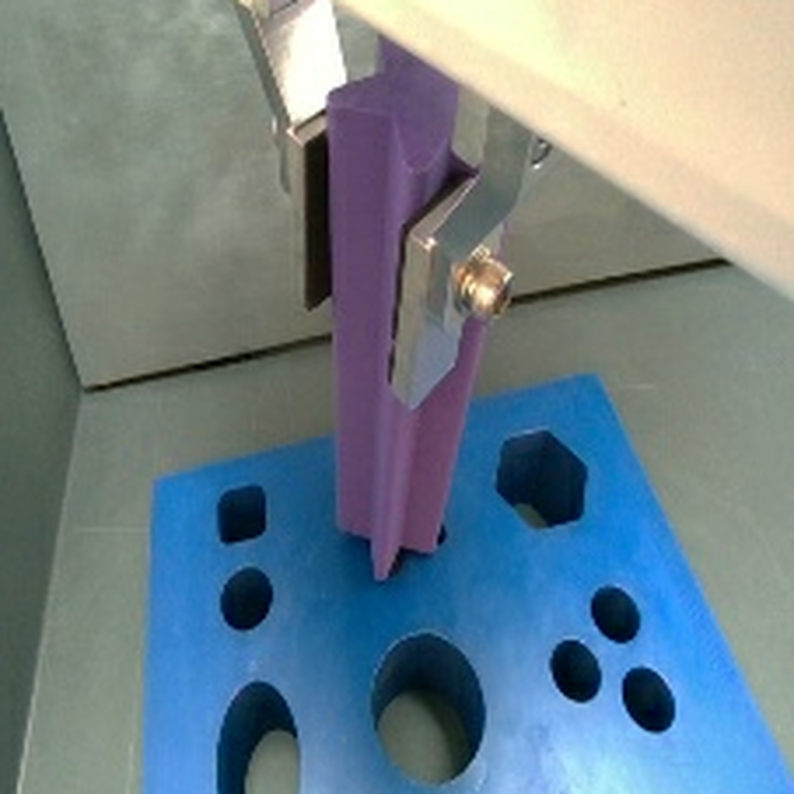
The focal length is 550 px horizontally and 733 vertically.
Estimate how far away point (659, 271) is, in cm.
38.1
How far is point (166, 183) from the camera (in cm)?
34.9
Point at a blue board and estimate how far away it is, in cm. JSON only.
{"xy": [610, 718], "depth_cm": 20.3}
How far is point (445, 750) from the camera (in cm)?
24.6
